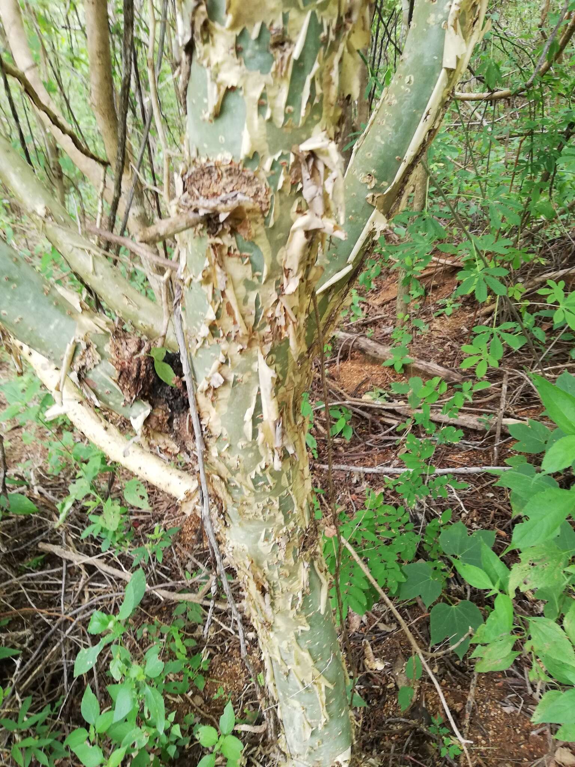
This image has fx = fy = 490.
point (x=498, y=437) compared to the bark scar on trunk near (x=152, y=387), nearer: the bark scar on trunk near (x=152, y=387)
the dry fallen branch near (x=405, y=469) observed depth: 1.303 m
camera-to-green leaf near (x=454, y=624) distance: 0.868 m
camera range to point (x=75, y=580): 1.155 m
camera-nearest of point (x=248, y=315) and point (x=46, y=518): point (x=248, y=315)
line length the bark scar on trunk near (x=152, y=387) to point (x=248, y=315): 0.181 m
